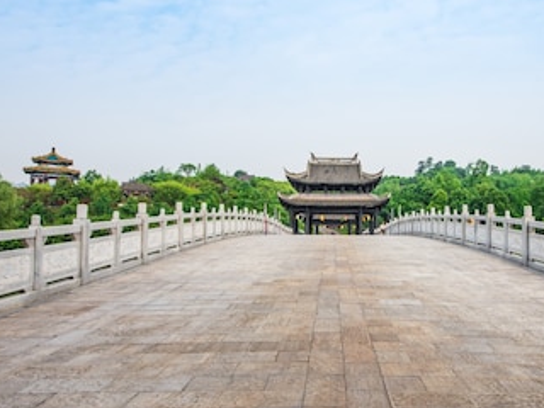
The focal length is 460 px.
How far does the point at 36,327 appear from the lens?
558 centimetres

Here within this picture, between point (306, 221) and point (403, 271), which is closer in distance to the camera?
point (403, 271)

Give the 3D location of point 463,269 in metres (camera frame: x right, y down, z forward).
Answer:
(4.24, 1.46, 9.70)

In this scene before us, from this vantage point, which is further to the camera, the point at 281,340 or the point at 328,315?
the point at 328,315

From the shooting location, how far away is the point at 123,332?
5204mm

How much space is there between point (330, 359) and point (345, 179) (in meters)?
34.5

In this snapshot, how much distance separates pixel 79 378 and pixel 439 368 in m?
2.87

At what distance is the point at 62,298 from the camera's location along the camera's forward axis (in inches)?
289

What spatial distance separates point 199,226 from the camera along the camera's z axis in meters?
16.3

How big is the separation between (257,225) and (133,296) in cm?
1836

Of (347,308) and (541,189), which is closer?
(347,308)

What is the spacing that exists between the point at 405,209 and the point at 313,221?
2426 cm

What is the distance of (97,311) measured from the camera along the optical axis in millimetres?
6285

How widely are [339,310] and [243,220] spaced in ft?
57.1

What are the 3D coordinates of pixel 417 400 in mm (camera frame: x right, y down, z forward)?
(1006, 1357, 3038)

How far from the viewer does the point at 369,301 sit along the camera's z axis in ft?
20.9

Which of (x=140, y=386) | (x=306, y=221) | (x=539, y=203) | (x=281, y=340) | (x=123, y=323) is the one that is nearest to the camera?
(x=140, y=386)

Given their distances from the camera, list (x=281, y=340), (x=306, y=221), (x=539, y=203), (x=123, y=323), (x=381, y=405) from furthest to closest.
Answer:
(x=539, y=203), (x=306, y=221), (x=123, y=323), (x=281, y=340), (x=381, y=405)

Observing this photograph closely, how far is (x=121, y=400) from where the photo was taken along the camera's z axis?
3.32 m

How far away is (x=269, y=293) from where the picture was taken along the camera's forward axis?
23.7 feet

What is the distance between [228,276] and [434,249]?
323 inches

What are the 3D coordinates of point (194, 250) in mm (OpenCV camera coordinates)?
(-2270, 1466, 14538)

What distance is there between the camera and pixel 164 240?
1275 cm
